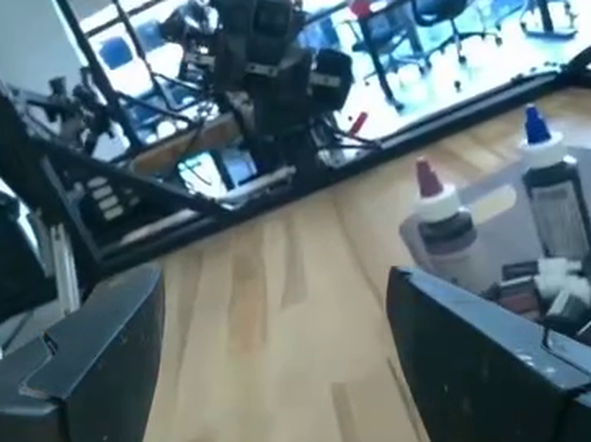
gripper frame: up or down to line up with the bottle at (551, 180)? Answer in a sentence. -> For pointing at the bottle at (551, 180), the required vertical shift in gripper coordinates is down.
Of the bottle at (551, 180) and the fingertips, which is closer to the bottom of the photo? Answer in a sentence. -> The fingertips are nearer the bottom of the photo than the bottle at (551, 180).
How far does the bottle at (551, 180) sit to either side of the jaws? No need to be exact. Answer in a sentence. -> The arm's lateral step to align the jaws with the bottle at (551, 180) is 20 centimeters to the right.
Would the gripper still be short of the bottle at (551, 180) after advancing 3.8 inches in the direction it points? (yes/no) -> yes
